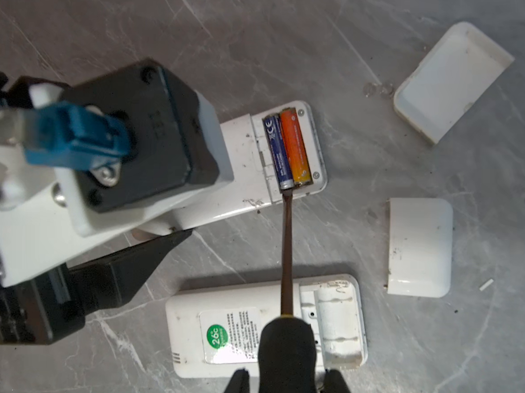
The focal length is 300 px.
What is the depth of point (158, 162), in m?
0.075
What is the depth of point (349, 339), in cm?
18.6
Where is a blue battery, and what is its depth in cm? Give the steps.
Position in the image: (270, 121)
Endpoints: (270, 115), (287, 188)
Apparent span = √((287 − 270)² + (188 − 115)²) = 75 px
Physical span ≈ 4.3 cm
Distance from the camera = focal length × physical span ÷ apparent span = 300 × 4.3 ÷ 75 = 17.2 cm
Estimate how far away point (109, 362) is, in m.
0.234
